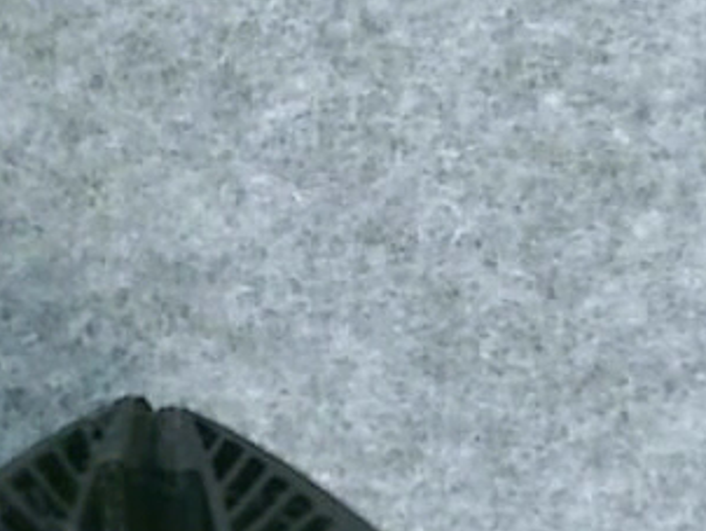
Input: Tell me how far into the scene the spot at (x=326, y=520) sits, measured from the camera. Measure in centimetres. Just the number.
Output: 10
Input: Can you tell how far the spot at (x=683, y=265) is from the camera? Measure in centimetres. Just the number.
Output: 15
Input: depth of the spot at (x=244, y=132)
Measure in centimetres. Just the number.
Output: 14
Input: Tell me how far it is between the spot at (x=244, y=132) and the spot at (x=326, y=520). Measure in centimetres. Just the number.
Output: 6
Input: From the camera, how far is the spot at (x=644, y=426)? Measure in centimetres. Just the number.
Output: 14
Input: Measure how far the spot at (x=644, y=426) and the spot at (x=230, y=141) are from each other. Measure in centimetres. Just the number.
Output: 7
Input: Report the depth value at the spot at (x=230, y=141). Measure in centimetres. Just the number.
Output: 14
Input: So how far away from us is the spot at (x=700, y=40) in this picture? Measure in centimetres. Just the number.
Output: 15
